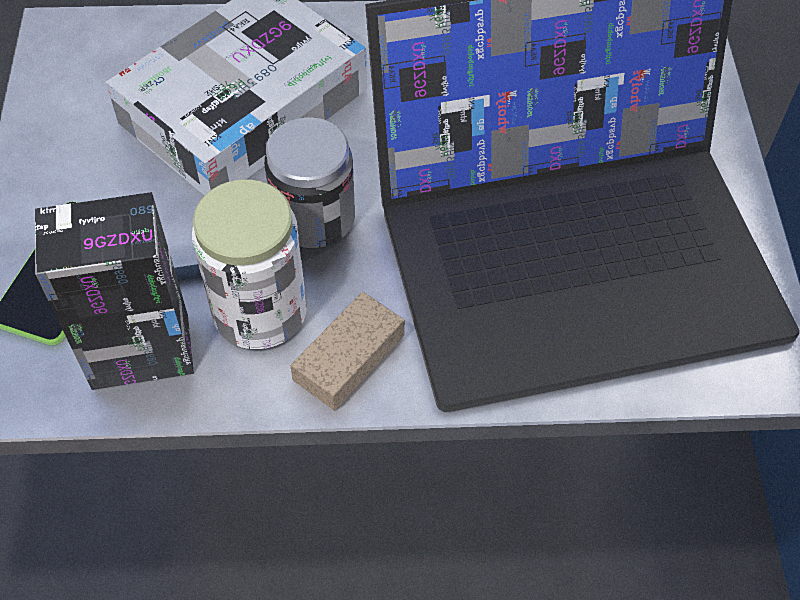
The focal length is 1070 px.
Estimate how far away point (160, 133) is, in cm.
107.0
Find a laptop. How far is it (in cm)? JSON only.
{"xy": [562, 192], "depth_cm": 108.3}
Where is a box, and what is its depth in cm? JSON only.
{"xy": [236, 87], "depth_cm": 108.8}
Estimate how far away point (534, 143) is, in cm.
106.1
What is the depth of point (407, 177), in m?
1.053
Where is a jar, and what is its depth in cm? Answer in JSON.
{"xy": [313, 178], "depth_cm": 96.8}
